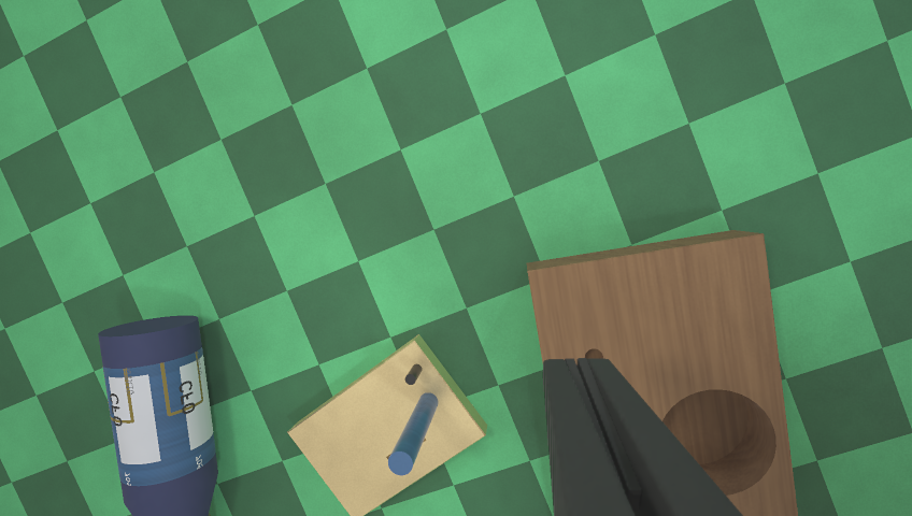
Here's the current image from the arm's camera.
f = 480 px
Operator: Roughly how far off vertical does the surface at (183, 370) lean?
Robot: 18°
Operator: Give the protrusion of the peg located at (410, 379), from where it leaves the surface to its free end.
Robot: 14 mm
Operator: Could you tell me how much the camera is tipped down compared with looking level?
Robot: 80°
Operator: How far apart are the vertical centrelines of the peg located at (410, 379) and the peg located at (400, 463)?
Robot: 17 mm
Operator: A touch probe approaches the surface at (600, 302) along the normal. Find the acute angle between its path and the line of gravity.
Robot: 0°
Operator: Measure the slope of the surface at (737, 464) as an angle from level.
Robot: 90°
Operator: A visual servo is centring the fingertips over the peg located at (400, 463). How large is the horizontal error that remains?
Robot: 81 mm
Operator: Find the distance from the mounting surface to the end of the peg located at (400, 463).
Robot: 57 mm
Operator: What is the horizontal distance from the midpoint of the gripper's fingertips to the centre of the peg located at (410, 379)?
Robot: 75 mm
